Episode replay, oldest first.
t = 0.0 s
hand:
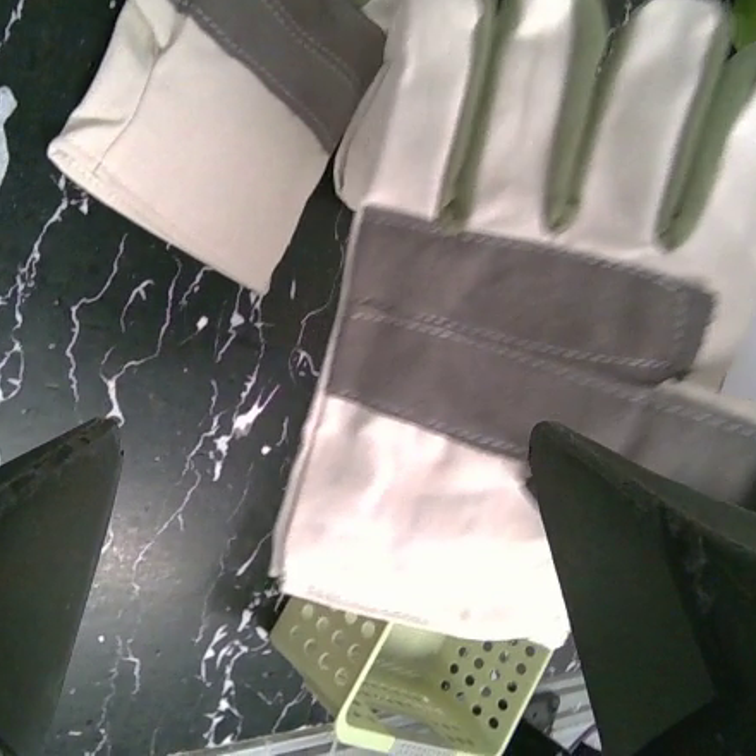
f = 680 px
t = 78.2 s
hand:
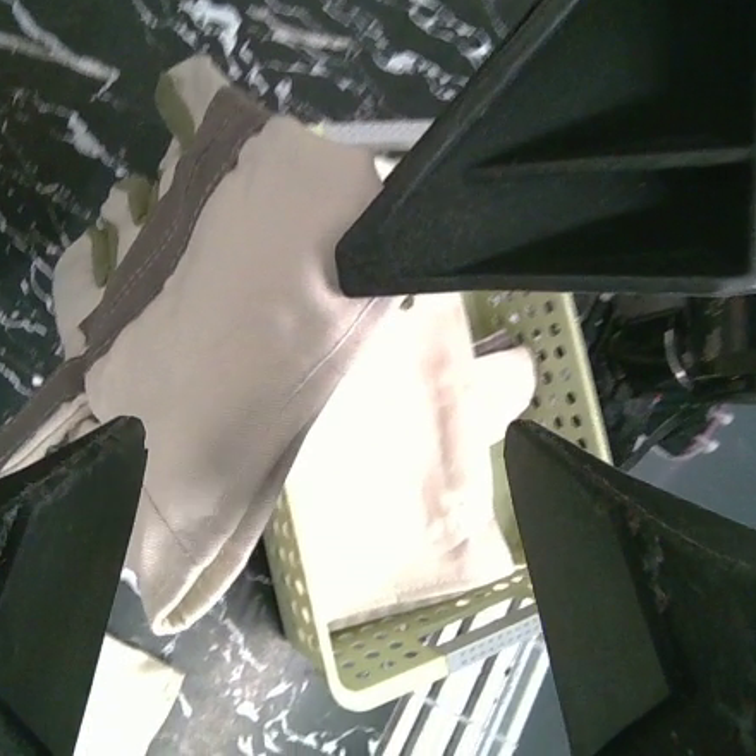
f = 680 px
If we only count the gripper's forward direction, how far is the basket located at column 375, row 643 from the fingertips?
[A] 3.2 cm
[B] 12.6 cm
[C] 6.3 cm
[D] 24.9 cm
A
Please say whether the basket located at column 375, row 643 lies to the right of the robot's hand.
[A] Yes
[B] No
A
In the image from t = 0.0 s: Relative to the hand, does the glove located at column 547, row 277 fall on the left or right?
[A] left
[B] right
B
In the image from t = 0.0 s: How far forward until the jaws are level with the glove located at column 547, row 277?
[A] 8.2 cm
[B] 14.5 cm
A
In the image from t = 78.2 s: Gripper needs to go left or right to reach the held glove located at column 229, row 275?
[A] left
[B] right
A
